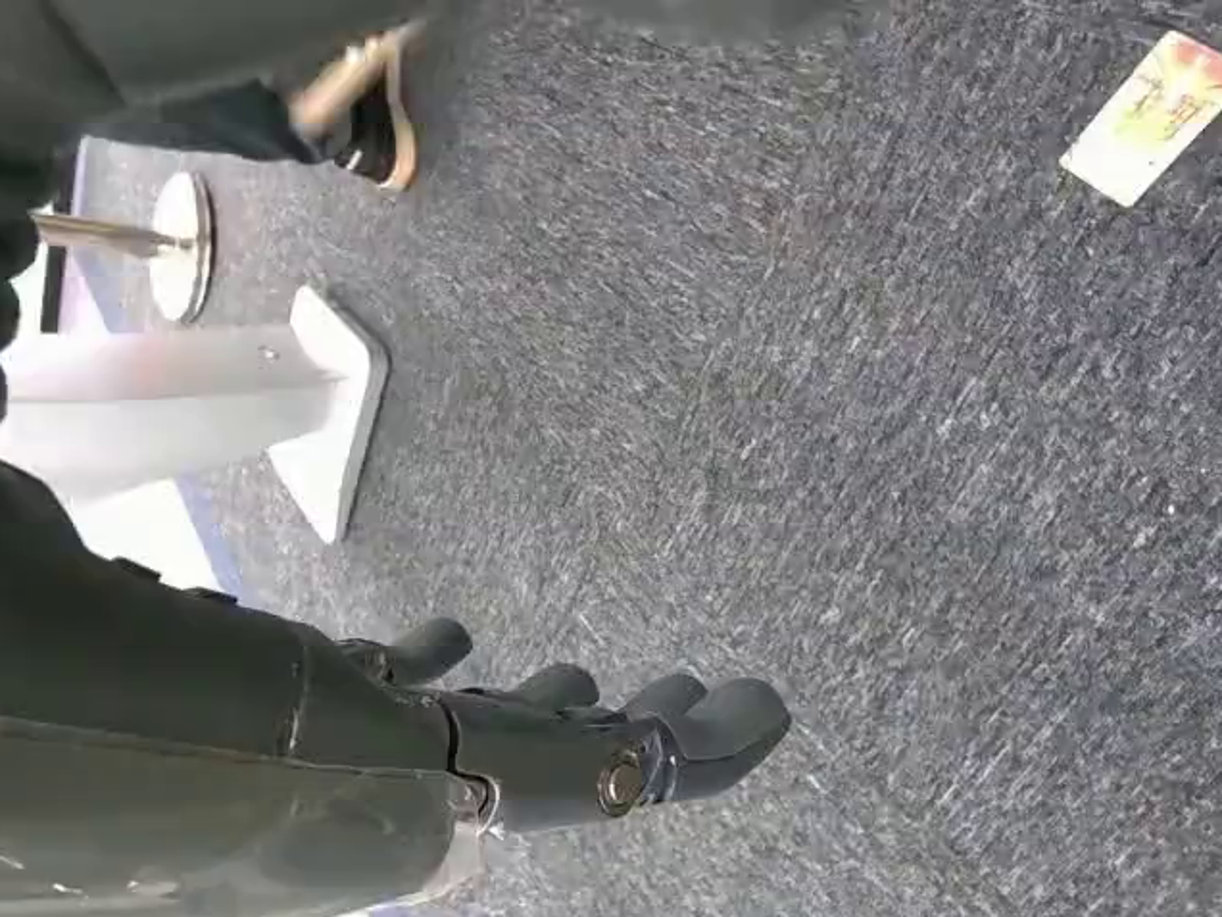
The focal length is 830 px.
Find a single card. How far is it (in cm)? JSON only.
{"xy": [1157, 116], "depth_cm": 55.6}
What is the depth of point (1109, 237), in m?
0.578
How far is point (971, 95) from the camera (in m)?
0.641
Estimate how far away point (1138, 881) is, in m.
0.574
